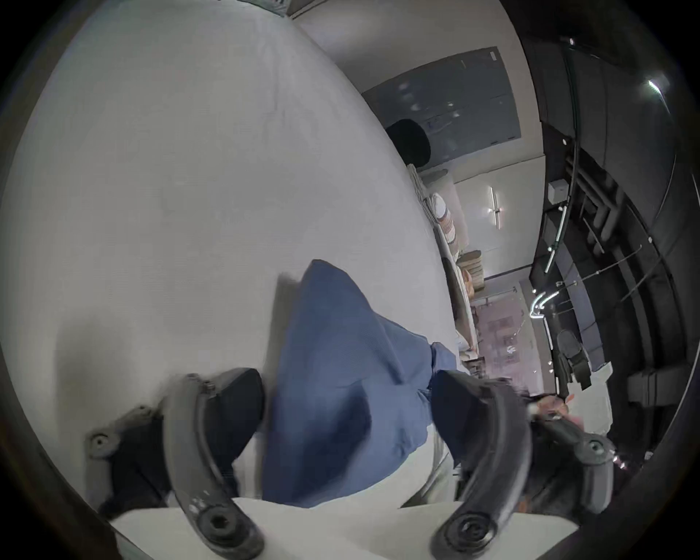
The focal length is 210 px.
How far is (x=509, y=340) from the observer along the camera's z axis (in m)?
5.06

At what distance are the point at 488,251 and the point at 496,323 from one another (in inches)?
116.67

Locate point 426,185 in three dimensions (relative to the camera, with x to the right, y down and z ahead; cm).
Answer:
(111.6, -138.6, 271.0)

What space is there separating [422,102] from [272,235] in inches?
114.50

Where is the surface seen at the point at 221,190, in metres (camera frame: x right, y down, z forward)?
(-0.078, -0.054, 0.102)

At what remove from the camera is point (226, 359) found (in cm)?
8.3

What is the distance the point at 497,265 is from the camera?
4.55 m

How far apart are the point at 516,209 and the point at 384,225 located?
4.32 m

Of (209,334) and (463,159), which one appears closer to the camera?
(209,334)

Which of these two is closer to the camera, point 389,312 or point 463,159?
point 389,312

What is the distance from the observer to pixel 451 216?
310.8cm

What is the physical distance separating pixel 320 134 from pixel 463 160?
10.615 ft

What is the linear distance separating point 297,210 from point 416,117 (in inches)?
114.03

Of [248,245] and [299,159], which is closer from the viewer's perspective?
[248,245]

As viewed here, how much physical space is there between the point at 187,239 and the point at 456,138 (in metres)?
3.26

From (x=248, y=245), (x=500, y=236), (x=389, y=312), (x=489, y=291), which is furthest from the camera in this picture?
(x=489, y=291)

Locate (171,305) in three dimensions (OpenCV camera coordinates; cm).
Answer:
(-7.7, 1.1, 6.7)

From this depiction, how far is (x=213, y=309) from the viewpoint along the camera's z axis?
3.36 inches

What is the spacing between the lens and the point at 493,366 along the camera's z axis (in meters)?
5.09

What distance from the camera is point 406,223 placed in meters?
0.51

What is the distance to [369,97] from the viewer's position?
1863 mm

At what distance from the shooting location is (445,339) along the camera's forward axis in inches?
23.12

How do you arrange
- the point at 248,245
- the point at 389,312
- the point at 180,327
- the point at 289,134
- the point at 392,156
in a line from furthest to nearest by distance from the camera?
the point at 392,156 > the point at 389,312 > the point at 289,134 > the point at 248,245 > the point at 180,327
